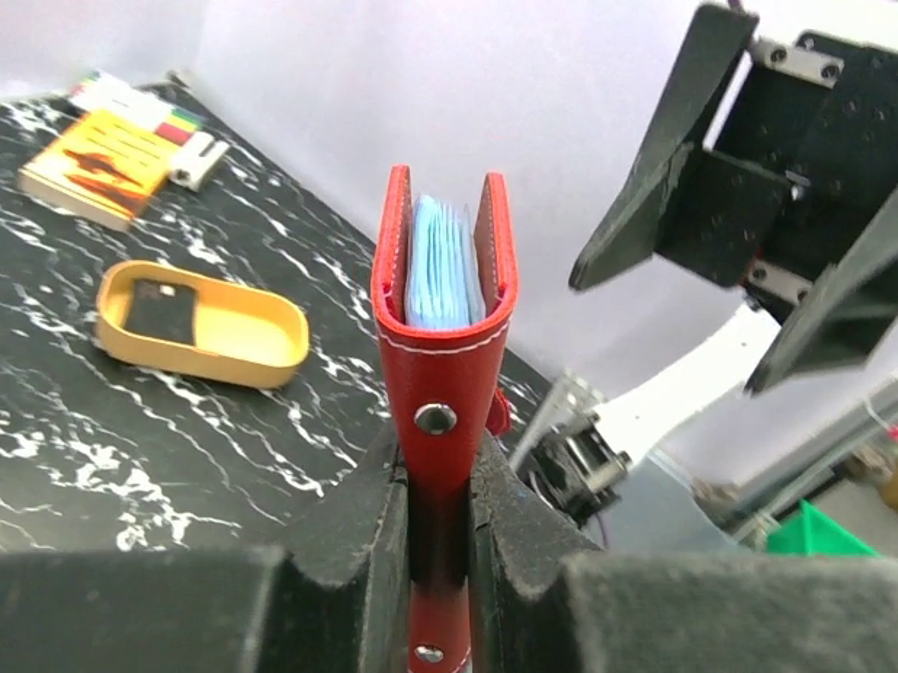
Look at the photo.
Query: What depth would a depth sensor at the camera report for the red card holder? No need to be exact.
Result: About 0.10 meters.
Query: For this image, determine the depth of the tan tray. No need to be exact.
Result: About 0.65 meters.
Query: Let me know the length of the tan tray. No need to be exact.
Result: About 0.19 meters.
